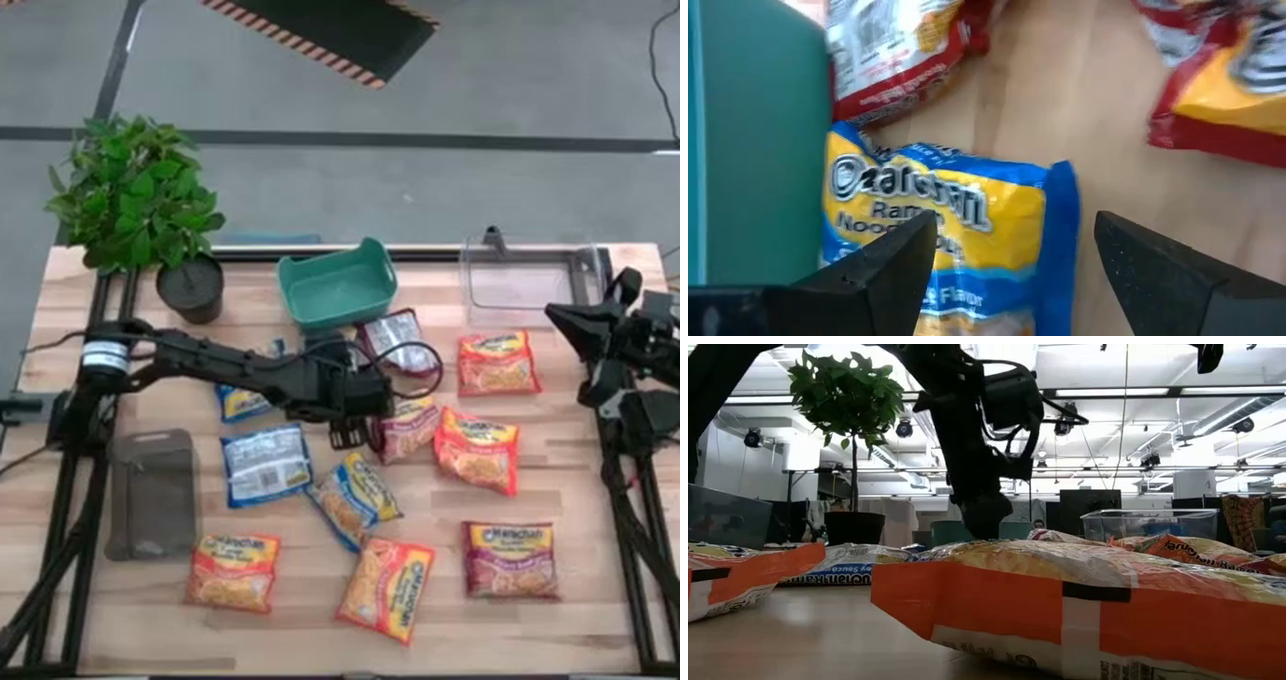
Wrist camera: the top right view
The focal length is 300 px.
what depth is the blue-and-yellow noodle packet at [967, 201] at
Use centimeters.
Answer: The blue-and-yellow noodle packet at [967, 201] sits about 11.2 centimeters away.
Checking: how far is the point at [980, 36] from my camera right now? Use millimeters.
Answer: Close to 140 millimeters.
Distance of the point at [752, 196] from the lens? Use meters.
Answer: I'd say 0.137 meters.
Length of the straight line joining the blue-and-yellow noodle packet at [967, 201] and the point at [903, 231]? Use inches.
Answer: Around 1.2 inches.
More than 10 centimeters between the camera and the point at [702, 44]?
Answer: Yes
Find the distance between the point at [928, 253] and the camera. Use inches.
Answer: Close to 3.7 inches.
